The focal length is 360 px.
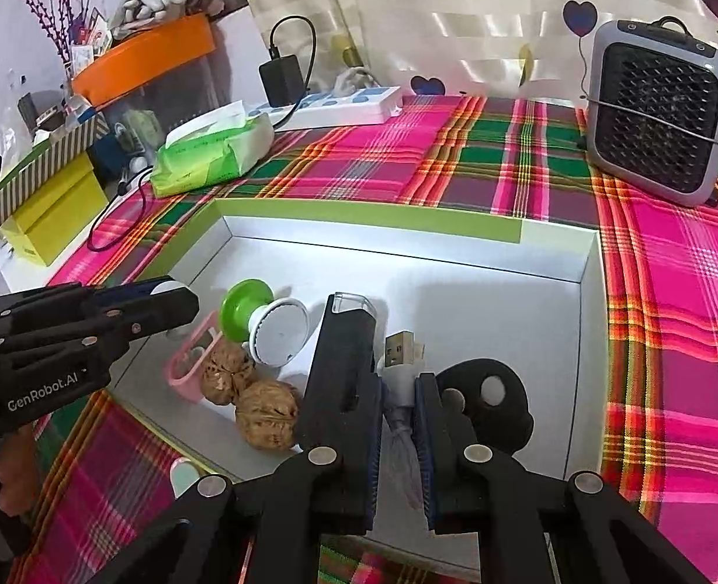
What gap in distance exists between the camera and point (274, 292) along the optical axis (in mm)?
210

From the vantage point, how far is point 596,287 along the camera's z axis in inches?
5.12

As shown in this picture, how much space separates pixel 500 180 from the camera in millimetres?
251

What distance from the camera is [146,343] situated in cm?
20.5

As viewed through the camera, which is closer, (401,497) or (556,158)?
(401,497)

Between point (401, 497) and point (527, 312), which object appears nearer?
point (401, 497)

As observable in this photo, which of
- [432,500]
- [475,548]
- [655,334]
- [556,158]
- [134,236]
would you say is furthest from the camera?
[134,236]

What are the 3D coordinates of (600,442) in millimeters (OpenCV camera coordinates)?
(70, 45, 82)

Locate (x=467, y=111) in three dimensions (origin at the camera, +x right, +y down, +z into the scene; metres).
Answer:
(0.122, -0.212, 0.369)

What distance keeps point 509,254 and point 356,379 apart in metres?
0.101

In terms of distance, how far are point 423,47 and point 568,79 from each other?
0.187m

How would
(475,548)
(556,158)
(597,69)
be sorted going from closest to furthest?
(475,548), (597,69), (556,158)

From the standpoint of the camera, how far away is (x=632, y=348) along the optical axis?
0.431 feet

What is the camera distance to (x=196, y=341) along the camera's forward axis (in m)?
0.172

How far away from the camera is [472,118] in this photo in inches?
13.81

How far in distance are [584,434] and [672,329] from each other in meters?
0.092

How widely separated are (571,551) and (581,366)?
0.099 m

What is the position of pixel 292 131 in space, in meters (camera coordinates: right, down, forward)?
(-0.086, -0.201, 0.416)

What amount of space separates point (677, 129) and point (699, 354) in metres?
0.163

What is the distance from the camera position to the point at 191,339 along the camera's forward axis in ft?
0.565

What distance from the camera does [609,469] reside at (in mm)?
101

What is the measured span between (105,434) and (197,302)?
0.341 ft

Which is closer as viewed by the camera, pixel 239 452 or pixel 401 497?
pixel 401 497
